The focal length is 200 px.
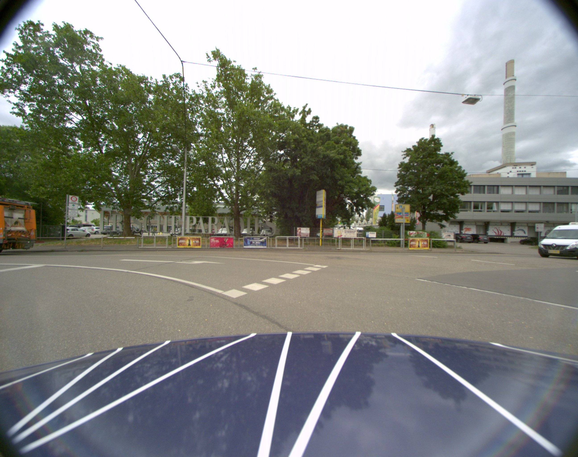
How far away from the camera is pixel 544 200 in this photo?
38240mm

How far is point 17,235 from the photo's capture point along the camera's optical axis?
12381 millimetres

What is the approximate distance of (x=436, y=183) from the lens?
19390 millimetres

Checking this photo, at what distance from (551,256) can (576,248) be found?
1307mm

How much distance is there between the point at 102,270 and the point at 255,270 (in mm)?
5762

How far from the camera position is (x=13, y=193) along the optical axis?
2176 centimetres

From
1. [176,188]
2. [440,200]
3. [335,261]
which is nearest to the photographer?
[335,261]

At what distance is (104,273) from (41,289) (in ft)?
5.79

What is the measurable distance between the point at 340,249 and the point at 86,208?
3294 cm

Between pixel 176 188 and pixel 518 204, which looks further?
pixel 518 204

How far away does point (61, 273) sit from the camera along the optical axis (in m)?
7.14

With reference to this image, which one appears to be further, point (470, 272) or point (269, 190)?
point (269, 190)

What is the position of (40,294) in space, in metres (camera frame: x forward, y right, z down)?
(4.99, -6.14, 1.57)

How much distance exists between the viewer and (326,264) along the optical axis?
926 centimetres

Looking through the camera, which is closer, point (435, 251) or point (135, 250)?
point (135, 250)

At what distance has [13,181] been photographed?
22.4 m

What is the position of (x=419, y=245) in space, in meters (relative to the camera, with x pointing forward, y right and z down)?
(15.72, 10.05, 1.15)

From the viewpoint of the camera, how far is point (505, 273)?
26.5ft

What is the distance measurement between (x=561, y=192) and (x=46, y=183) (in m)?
74.5

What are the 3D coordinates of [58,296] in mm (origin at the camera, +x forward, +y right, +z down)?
(4851, -5541, 1557)

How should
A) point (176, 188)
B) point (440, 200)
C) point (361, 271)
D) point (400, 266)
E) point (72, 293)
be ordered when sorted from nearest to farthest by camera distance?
point (72, 293), point (361, 271), point (400, 266), point (440, 200), point (176, 188)

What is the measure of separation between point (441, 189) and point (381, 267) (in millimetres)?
15238

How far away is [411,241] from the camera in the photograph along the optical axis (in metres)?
15.5
